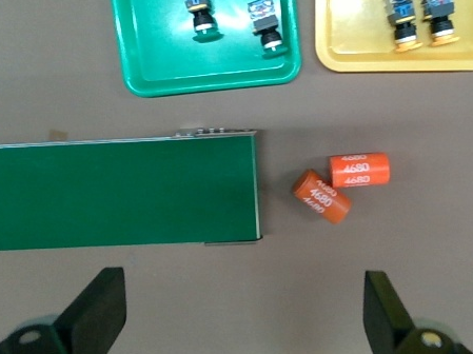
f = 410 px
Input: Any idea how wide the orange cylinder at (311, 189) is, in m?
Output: 0.042
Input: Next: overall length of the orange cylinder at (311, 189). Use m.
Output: 0.087
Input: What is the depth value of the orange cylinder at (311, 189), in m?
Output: 0.593
